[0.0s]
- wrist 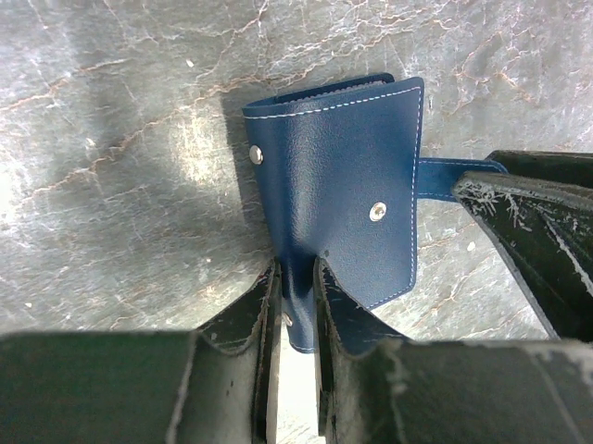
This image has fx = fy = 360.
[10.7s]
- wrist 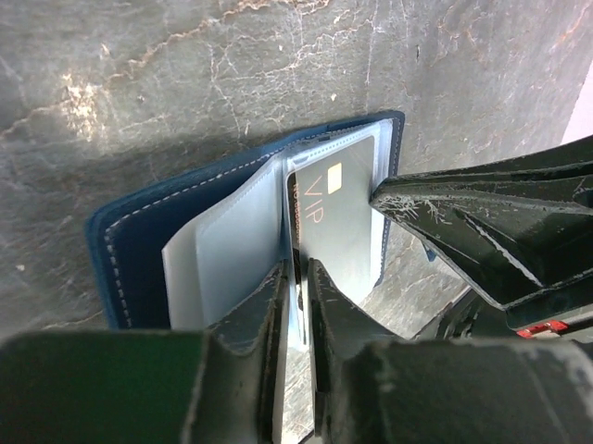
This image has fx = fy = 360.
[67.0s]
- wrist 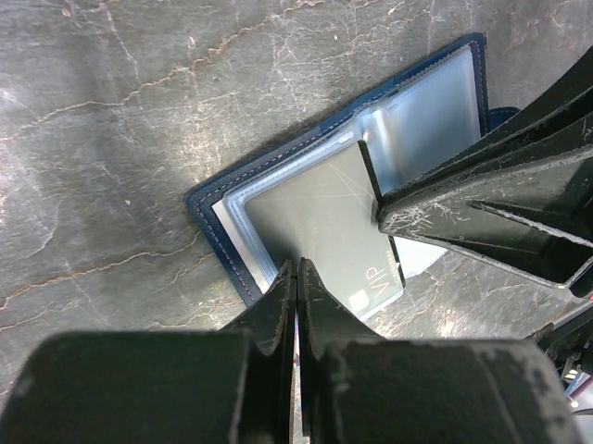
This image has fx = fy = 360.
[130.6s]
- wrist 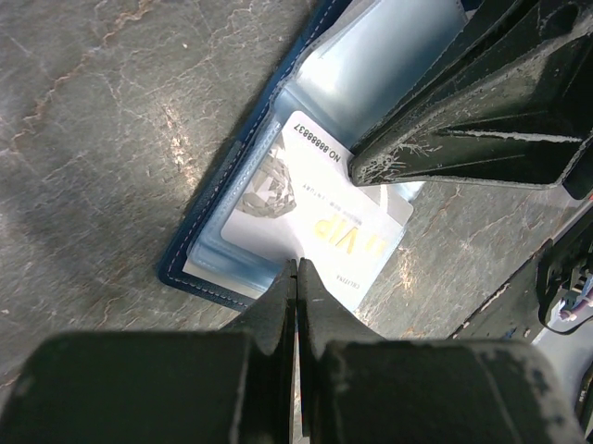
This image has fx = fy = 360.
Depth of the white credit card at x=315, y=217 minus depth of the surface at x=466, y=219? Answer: -93mm.
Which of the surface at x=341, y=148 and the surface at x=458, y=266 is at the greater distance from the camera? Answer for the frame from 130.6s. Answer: The surface at x=458, y=266.
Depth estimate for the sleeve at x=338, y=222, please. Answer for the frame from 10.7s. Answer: 161mm.
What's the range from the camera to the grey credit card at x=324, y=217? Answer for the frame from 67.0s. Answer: 152mm.
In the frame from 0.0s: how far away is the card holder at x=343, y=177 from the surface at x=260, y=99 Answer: 41mm.
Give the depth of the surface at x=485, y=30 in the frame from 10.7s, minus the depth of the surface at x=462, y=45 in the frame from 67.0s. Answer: 57mm.
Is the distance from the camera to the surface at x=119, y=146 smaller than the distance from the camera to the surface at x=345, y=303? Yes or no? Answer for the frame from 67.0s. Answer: Yes.
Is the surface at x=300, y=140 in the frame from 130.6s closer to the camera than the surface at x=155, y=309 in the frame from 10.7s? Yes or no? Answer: No.
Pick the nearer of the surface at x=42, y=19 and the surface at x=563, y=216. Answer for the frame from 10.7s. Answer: The surface at x=42, y=19.
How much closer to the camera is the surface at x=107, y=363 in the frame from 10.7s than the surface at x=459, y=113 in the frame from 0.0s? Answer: 158mm.
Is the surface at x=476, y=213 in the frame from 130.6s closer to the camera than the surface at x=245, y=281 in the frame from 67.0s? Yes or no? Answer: No.
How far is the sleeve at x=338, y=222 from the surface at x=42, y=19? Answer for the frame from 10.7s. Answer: 119mm.
